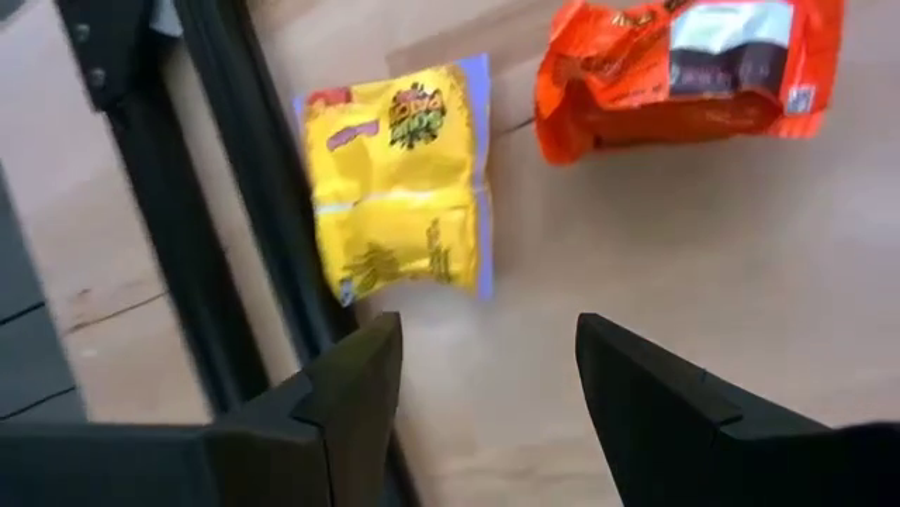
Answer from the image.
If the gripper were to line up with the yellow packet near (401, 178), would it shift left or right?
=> left
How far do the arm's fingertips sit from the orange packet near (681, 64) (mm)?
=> 87 mm
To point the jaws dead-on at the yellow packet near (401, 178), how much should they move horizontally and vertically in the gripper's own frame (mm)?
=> left by 29 mm, then up by 25 mm
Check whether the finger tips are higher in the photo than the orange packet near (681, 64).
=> no
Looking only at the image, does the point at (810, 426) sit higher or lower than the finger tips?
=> lower
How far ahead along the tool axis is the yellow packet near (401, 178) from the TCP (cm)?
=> 7.2 cm
